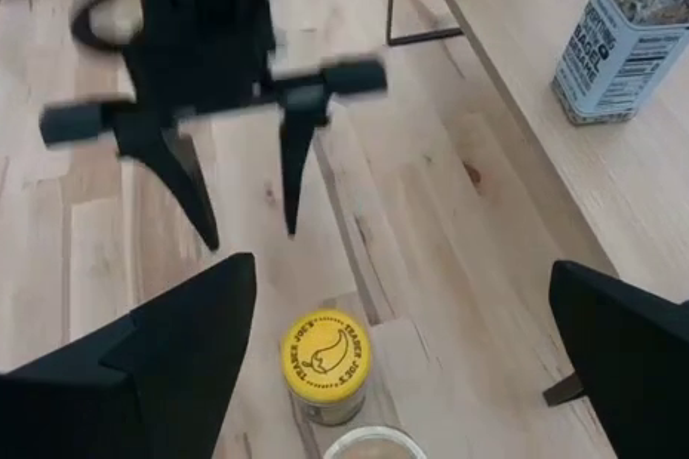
Rotate the picture 90 degrees clockwise: which edge, top or bottom, is the white-lidded spice jar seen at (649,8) now closer to? Answer: Bottom.
Which side edge, left or right, could the white-lidded spice jar reach only after the longer sideways trip? Answer: Left.
